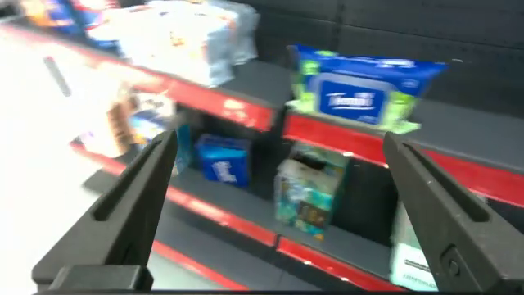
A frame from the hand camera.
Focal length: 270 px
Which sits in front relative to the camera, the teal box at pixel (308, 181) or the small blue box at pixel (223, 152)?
The teal box

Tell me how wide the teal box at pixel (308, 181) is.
14.9 cm

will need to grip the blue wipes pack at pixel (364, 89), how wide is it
9.4 cm

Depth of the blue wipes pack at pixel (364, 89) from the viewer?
37.9 cm

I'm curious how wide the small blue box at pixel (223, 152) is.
15.7 cm

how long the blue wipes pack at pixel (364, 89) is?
18.0 cm

